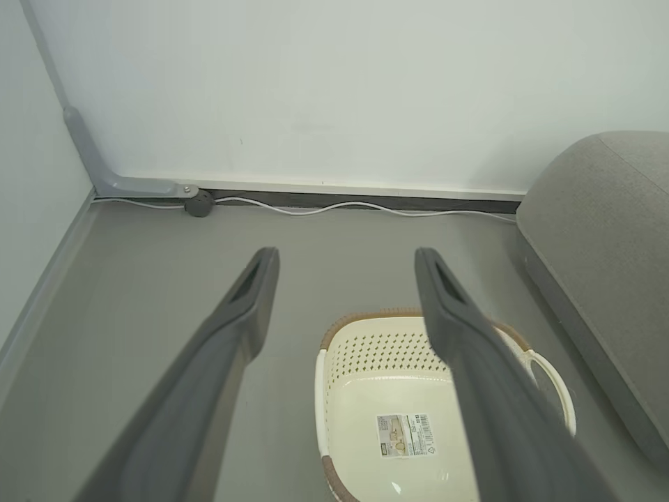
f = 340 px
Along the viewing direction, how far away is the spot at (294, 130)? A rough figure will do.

61 centimeters

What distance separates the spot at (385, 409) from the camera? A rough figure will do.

47 centimeters

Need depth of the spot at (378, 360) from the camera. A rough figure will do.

48 centimeters

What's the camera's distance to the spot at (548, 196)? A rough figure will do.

57 centimeters

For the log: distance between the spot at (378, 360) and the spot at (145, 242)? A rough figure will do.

46 centimeters

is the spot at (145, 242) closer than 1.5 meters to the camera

yep

